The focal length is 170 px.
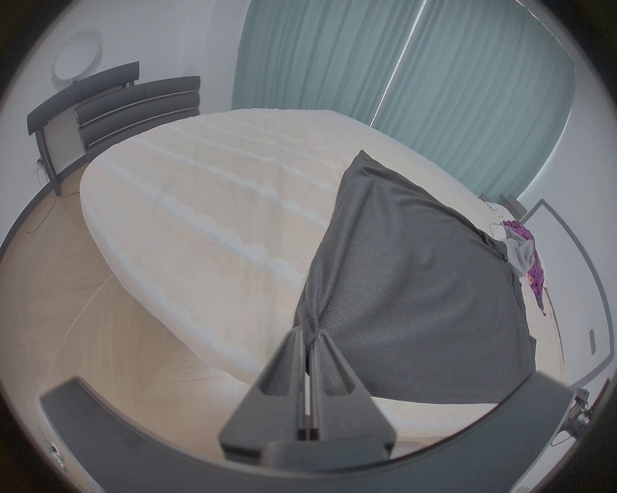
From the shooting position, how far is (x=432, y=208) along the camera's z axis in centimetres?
29.2

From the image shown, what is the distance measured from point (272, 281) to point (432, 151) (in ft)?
5.72

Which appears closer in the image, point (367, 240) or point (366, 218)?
point (367, 240)

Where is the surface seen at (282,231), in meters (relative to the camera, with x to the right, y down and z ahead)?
(-0.024, -0.014, 0.161)

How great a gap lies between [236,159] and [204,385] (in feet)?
1.83

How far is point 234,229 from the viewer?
14.6 cm

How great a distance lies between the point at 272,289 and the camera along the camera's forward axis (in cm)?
12.5

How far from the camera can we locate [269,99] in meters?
1.40

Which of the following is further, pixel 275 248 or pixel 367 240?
pixel 367 240

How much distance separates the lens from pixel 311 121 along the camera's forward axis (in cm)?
54.1

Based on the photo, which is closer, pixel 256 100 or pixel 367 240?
pixel 367 240

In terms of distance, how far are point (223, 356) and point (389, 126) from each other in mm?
1733

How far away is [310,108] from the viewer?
1330mm

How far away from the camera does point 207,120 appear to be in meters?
0.31

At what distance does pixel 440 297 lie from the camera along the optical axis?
15.5 centimetres

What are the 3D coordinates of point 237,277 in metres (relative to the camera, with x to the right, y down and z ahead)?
(-0.055, 0.024, 0.122)

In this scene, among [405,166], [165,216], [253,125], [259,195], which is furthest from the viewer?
[405,166]

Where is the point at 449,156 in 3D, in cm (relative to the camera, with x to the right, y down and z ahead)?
(126.0, -79.9, 108.1)

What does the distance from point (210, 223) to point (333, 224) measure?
0.12 m

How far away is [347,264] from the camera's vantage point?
0.494 feet

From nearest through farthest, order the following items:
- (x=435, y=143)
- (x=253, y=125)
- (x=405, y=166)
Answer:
(x=253, y=125)
(x=405, y=166)
(x=435, y=143)

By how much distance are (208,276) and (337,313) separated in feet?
0.34

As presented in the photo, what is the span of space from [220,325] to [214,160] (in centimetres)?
22.3
